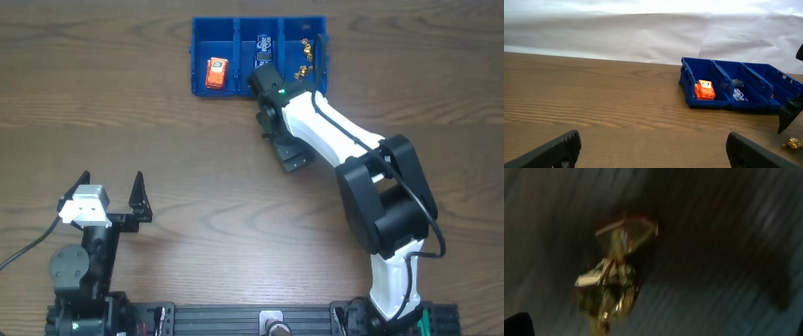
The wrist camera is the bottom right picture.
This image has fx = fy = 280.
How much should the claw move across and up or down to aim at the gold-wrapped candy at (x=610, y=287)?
left 2.2 centimetres and up 0.8 centimetres

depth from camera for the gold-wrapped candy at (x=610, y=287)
approx. 10.0 centimetres

